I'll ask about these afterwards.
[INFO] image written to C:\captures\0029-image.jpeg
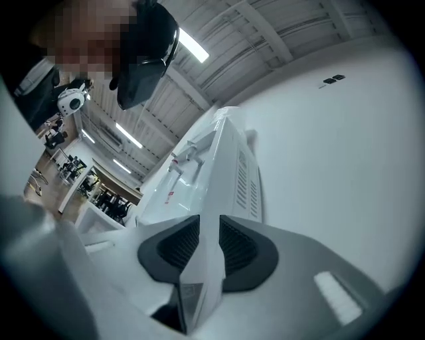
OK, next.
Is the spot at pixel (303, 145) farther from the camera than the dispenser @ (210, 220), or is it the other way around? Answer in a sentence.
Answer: The spot at pixel (303, 145) lies farther out.
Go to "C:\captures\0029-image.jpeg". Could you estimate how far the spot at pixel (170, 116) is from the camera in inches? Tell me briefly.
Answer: Roughly 97.6 in from the viewpoint.
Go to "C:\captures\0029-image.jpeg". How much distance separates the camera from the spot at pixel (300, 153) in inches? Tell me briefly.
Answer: 12.8 in.
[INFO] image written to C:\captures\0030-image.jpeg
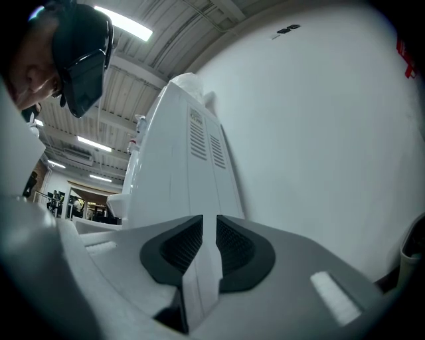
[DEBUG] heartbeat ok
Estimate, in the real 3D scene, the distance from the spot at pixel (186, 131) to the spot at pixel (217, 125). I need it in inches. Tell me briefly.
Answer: Roughly 8.2 in.
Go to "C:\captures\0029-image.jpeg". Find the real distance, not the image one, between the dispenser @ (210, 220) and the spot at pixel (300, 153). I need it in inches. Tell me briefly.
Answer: Around 16.9 in, point to point.
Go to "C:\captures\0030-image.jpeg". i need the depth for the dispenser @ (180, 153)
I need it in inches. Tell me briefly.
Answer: Roughly 7.0 in.
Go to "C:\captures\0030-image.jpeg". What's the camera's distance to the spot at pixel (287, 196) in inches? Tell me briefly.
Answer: 7.6 in.
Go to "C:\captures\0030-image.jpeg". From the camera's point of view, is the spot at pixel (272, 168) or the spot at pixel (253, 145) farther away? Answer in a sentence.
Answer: That would be the spot at pixel (253, 145).
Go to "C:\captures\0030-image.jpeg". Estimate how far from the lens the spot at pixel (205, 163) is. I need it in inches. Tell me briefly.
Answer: Close to 8.8 in.
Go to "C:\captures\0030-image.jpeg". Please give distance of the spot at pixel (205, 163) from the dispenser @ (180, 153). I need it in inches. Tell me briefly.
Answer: 2.6 in or so.
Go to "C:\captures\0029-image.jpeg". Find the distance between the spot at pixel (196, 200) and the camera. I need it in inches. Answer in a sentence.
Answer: The camera is 5.7 in from the spot at pixel (196, 200).
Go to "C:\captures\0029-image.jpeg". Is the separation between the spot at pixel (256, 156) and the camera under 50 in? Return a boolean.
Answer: True
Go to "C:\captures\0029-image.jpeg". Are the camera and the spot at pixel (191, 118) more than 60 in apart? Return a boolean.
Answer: True
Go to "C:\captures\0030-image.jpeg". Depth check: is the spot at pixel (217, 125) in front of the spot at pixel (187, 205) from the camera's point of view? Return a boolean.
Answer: False
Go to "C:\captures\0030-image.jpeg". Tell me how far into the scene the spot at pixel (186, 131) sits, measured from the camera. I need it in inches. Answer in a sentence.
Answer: It's roughly 8.6 in from the lens.
